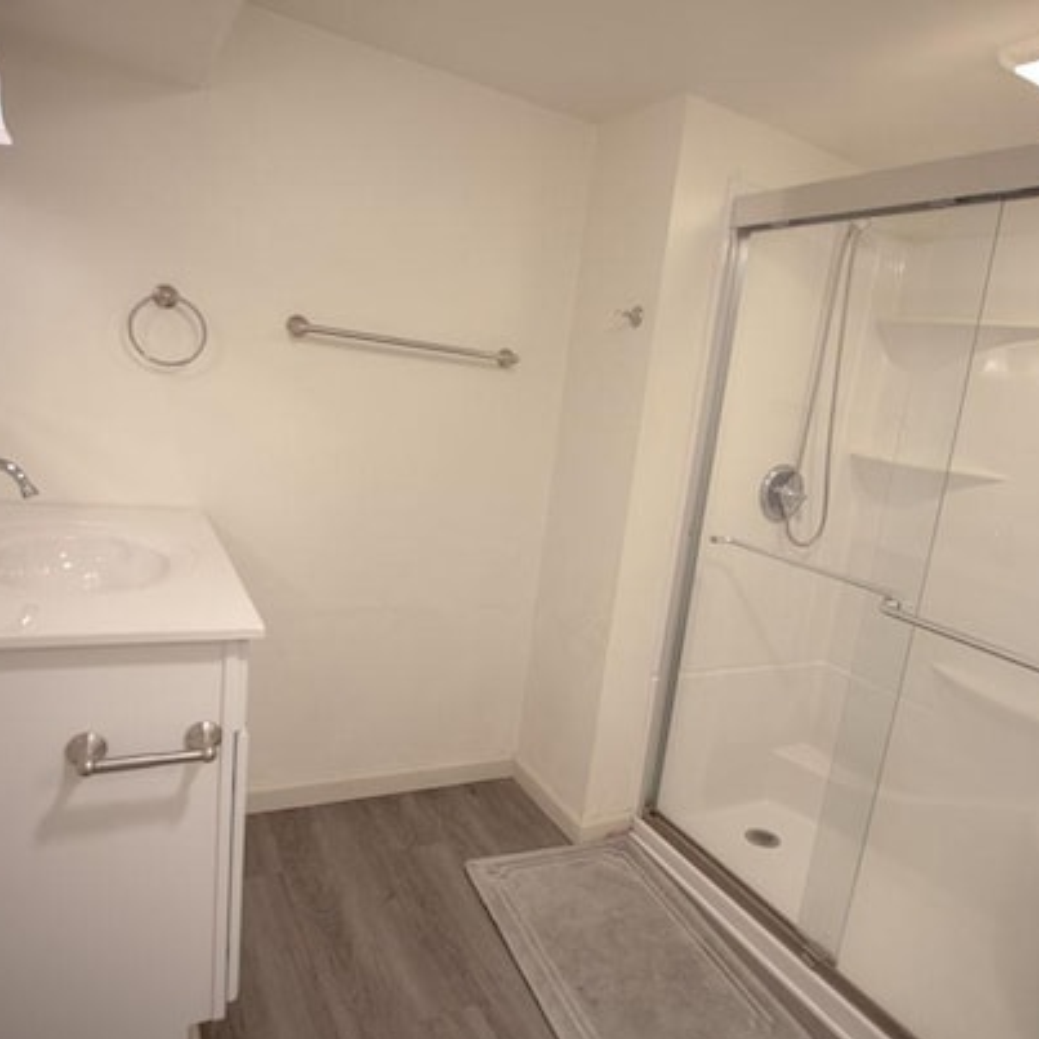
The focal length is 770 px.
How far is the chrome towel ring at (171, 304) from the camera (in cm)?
185.6
